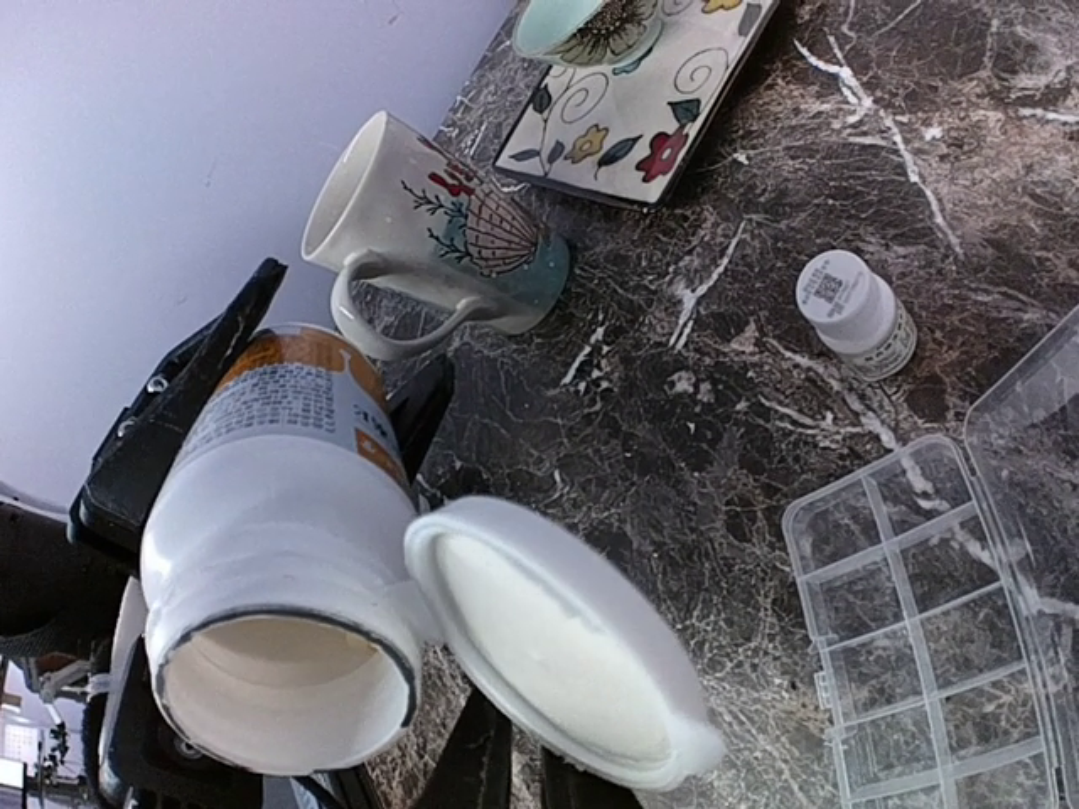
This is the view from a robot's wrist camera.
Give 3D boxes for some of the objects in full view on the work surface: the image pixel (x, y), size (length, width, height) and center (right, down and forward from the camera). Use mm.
small white bottle: [855, 312], [27, 26, 50], [108, -26, 170] mm

